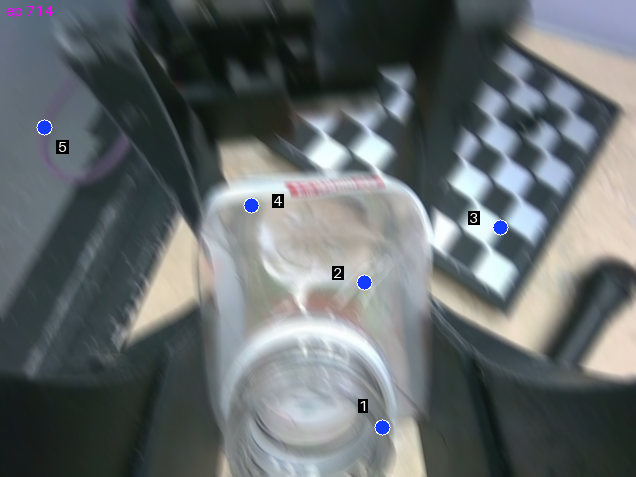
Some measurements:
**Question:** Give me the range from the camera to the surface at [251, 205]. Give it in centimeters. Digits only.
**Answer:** 10.9

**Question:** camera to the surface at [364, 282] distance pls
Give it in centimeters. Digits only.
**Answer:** 10.5

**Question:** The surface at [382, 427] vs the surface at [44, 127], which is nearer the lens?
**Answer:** surface at [382, 427]

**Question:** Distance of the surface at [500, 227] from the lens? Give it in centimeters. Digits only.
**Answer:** 41.6

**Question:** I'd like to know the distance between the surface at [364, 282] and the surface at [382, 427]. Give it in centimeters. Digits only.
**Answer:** 3.6

